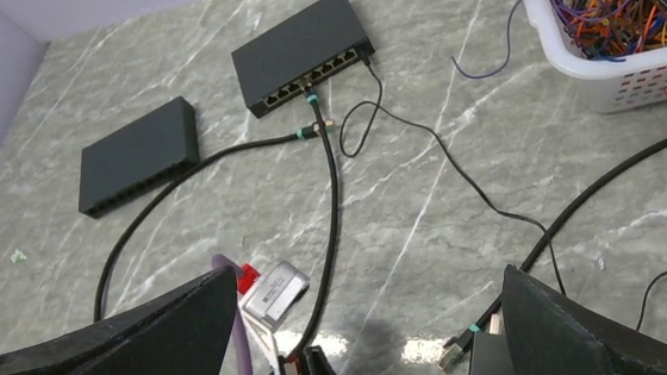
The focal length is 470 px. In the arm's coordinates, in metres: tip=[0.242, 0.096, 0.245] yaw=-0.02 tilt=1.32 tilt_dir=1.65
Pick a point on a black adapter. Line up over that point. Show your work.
Black adapter: at (493, 367)
Spot straight below the gripper: (483, 366)
Gap right in the image ≈ 0.007 m
Gap up in the image ≈ -0.001 m
Image right, in the arm's axes = (cos(yaw), sin(yaw)) = (cos(-0.02), sin(-0.02)) = (1.000, -0.020)
Image up, in the arm's axes = (-sin(yaw), cos(yaw)) = (0.020, 1.000)
Move = gap right × image right + gap up × image up = 0.007 × (1.000, -0.020) + (-0.001) × (0.020, 1.000) = (0.007, -0.001) m
Goal = tip + move = (0.242, 0.096) + (0.007, -0.001) = (0.249, 0.095) m
Length of the move = √(0.007² + (-0.001)²) = 0.007 m
Lined up before moving (within 0.02 m)? 0.007 < 0.02, so yes
